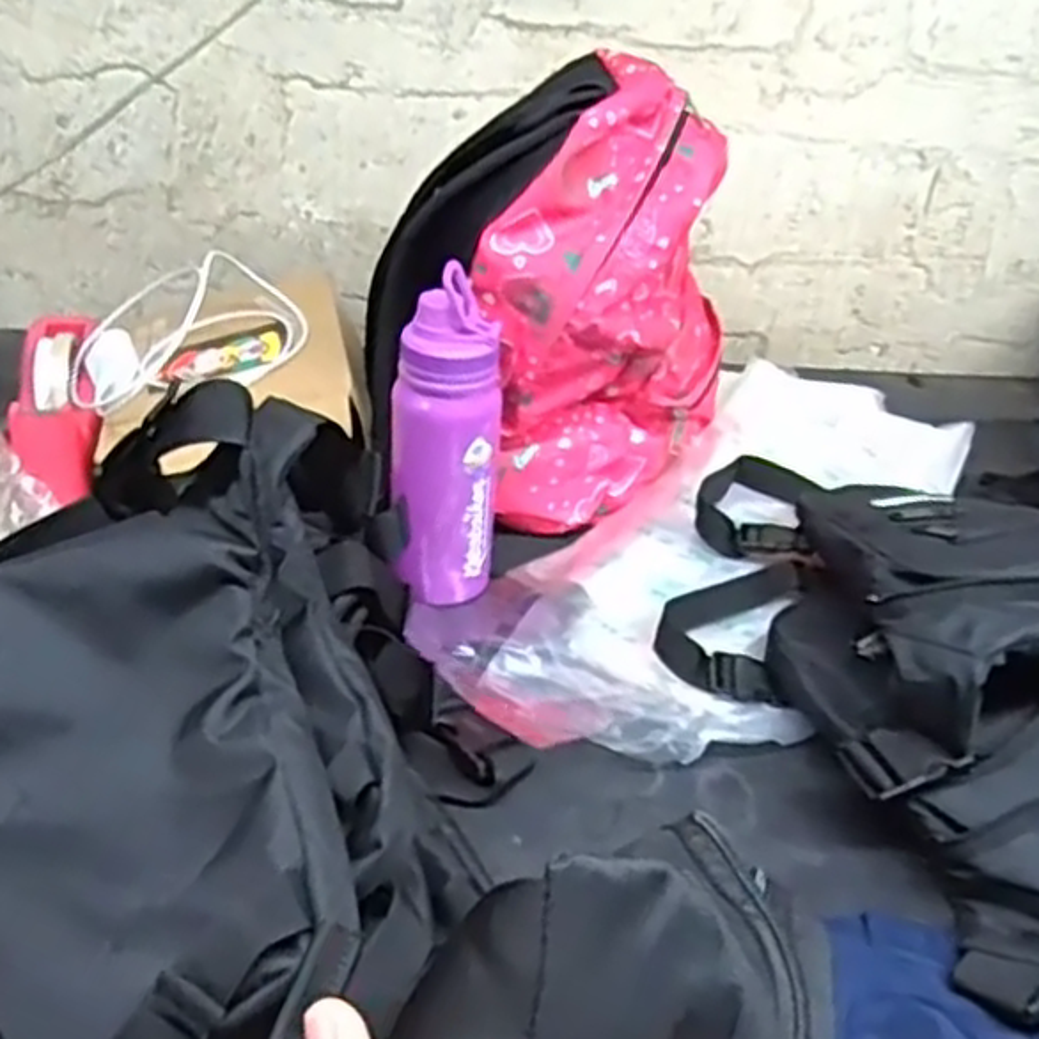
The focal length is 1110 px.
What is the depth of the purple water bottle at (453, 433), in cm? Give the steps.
Edge pixels: (451, 261), (440, 607)
Actual size ≈ 25.7 cm
Size in the image = √((451 - 440)² + (607 - 261)²) = 346 px
Depth = focal length · actual size / size in the image = 1110 · 25.7 / 346 = 82.4 cm
